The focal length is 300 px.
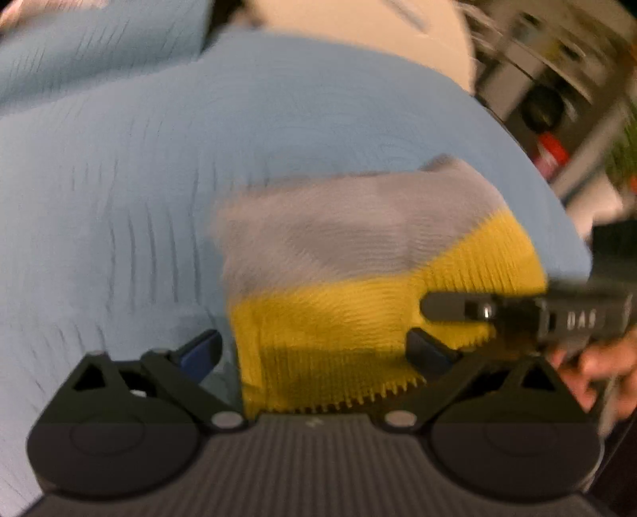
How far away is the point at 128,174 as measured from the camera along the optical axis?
22.2 centimetres

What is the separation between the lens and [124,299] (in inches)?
6.66

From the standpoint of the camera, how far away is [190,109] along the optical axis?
295 millimetres

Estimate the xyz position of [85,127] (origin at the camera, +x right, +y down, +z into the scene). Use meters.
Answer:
(-0.278, -0.170, 0.248)

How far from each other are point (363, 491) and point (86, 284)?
0.699 feet

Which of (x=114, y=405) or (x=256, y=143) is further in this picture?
(x=256, y=143)

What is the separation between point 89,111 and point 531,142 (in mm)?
2932

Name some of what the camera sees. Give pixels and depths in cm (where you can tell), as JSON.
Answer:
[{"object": "light blue bed sheet", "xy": [159, 159], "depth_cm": 24.0}, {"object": "knitted sweater", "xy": [358, 286]}]

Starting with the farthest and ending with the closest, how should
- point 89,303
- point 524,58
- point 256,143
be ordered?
point 524,58 > point 256,143 > point 89,303

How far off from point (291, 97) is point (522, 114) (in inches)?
110.01

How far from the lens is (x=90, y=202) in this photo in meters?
0.198

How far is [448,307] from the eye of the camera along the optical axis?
15.1cm

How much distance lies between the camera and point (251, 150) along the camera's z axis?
0.276m

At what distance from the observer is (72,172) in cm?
20.9

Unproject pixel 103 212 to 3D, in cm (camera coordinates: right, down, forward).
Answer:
(-17.5, -4.5, 19.6)

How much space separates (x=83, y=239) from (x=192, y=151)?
5.27 inches

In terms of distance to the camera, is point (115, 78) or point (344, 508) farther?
point (115, 78)

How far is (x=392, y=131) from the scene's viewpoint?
0.383m
